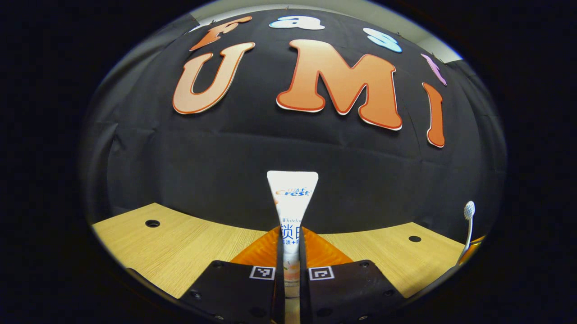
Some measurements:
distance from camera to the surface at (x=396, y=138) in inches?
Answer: Relative to the camera, the surface at (x=396, y=138) sits at a depth of 13.2 inches.
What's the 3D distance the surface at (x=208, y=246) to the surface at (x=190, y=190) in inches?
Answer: The distance from the surface at (x=208, y=246) to the surface at (x=190, y=190) is 8.9 inches.
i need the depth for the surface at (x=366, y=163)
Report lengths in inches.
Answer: Looking through the camera, the surface at (x=366, y=163) is about 14.0 inches away.
